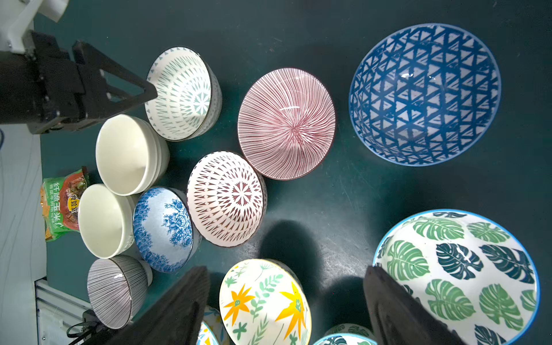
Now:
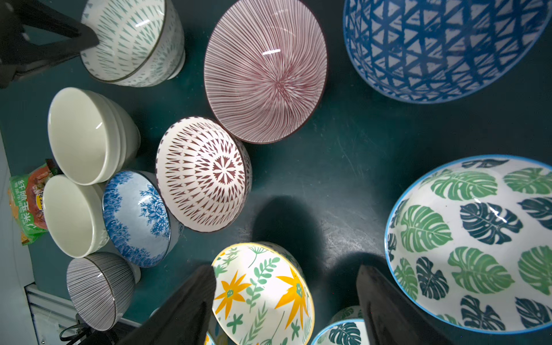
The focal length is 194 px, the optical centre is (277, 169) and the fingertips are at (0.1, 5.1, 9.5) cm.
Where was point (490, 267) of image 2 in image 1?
[459, 298]
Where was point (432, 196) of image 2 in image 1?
[414, 234]
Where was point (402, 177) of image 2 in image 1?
[391, 215]
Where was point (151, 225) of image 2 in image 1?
[171, 235]
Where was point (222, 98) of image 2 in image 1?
[249, 138]
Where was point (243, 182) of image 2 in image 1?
[259, 206]
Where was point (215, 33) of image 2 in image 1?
[249, 90]
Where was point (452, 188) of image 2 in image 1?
[430, 229]
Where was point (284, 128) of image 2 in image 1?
[298, 167]
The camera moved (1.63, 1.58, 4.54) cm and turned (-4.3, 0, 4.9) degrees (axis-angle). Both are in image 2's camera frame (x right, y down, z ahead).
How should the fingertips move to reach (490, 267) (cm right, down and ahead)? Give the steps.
Same point in image 1: (459, 298)
Lens distortion: small
Corrected for the turn = (459, 298) rotated by (4.3, 0, -4.9) degrees = (461, 263)
Shift in x = 461 − 490 = -29 px
Pixels from centre = 461 − 277 = 184 px
Depth = (focal length × move right − pixels from centre × move ahead) ÷ shift = (194 × 1.63 − 184 × 4.54) ÷ (-29) = (316.22 − 835.36) ÷ (-29) = -519.14 ÷ (-29) = 17.9 cm
Right of the camera ≈ 19.8 cm
Down from the camera ≈ 8.5 cm
From the fingertips = (right, down, depth) − fingertips = (19.8, 8.5, 17.9) − (0.1, 5.1, 9.5) = (19.7, 3.4, 8.4) cm
Between the fingers? no
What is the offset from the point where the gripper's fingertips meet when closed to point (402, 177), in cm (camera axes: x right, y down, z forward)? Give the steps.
Same point in image 1: (391, 215)
Lens distortion: small, but non-square pixels can throw off triangulation
Depth by eye ≈ 19.9 cm
Right of the camera = (x − centre x) × depth ÷ focal length = (402 − 277) × 19.9 ÷ 194 = 12.8 cm
Down from the camera = (y − centre y) × depth ÷ focal length = (177 − 169) × 19.9 ÷ 194 = 0.8 cm
From the fingertips = (right, down, depth) − fingertips = (12.8, 0.8, 19.9) − (0.1, 5.1, 9.5) = (12.7, -4.3, 10.4) cm
Between the fingers? no
